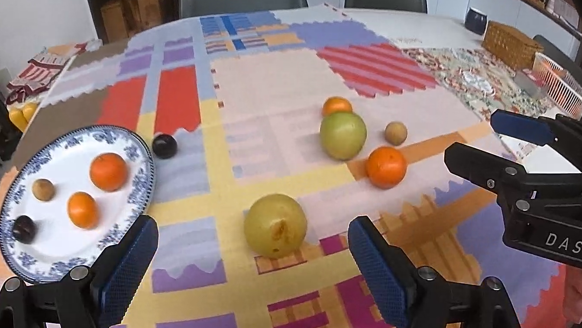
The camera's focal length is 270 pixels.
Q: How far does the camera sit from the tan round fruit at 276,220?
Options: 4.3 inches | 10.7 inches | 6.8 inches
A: 6.8 inches
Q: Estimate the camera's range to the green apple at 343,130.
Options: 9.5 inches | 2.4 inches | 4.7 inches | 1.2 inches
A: 9.5 inches
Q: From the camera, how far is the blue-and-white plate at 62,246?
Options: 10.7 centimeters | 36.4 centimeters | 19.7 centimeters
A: 19.7 centimeters
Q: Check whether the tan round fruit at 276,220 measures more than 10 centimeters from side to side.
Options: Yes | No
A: No
